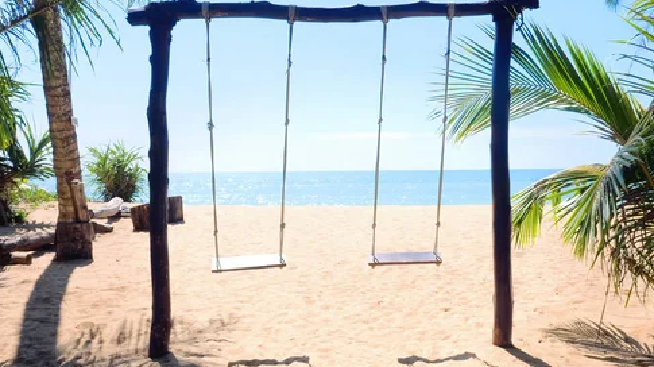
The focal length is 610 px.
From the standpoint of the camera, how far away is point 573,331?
4.51 meters

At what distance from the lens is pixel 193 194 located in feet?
258

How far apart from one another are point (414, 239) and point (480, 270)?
2.37m

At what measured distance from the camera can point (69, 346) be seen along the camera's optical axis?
4.17m

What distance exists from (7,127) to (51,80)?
4.04 feet

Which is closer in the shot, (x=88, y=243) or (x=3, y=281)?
(x=3, y=281)

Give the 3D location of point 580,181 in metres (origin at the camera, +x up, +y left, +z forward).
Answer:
(0.01, -1.41, 3.34)

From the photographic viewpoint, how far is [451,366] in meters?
3.82

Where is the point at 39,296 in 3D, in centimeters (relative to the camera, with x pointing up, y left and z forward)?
(-99, 252, 543)

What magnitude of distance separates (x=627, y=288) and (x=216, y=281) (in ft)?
13.4

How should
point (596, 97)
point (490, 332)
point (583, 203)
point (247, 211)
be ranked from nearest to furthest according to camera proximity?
1. point (583, 203)
2. point (596, 97)
3. point (490, 332)
4. point (247, 211)

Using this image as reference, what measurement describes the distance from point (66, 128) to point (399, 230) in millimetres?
5320

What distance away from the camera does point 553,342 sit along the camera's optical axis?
4.30 metres

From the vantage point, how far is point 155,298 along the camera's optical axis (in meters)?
4.01

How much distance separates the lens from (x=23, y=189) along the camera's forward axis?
12.3 m

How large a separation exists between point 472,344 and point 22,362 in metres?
2.95

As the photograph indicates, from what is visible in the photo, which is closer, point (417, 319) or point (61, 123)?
point (417, 319)

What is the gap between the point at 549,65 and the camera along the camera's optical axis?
360cm

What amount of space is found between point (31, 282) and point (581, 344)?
4.92 m

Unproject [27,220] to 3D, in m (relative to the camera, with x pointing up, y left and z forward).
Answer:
(-0.60, 4.84, 9.96)

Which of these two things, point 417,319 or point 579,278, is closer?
point 417,319

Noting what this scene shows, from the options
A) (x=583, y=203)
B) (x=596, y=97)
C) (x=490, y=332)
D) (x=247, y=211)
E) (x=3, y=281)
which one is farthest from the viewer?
(x=247, y=211)

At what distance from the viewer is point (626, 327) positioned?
4.55 m
